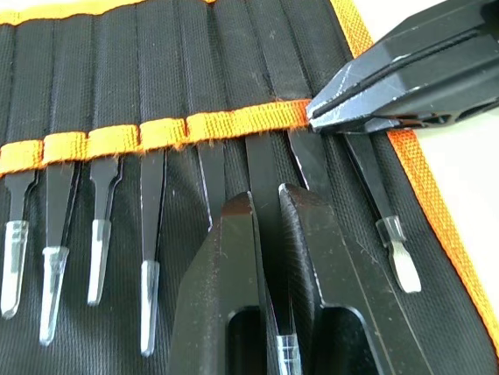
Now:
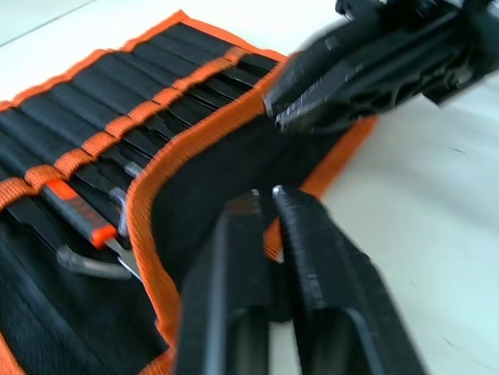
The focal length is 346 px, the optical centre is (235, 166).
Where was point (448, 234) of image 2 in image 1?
out of view
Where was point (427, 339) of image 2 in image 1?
out of view
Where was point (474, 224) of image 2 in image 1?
out of view
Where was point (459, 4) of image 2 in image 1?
out of view
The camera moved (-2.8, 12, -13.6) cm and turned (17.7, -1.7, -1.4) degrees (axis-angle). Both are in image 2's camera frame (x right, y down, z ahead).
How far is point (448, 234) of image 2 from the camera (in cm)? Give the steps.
Same point in image 1: out of view, so can't triangulate
Depth ≈ 15.1 cm
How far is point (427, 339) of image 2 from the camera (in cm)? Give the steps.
Same point in image 1: out of view, so can't triangulate
Depth ≈ 12.1 cm
